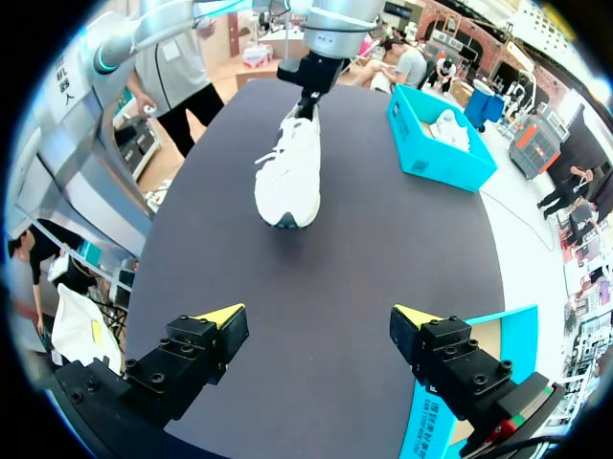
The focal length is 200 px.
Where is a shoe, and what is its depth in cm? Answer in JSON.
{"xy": [288, 198], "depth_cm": 27.7}
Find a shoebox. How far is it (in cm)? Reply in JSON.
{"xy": [426, 157], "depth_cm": 45.3}
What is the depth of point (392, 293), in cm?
37.3
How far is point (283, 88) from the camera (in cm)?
70.2
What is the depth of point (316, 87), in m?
0.29
